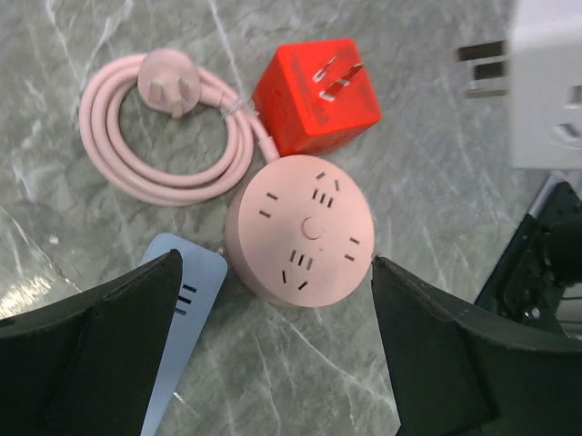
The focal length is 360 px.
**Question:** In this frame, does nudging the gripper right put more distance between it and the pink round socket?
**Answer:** no

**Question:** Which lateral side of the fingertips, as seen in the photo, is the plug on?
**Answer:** right

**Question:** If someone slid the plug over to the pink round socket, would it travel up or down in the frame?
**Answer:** down

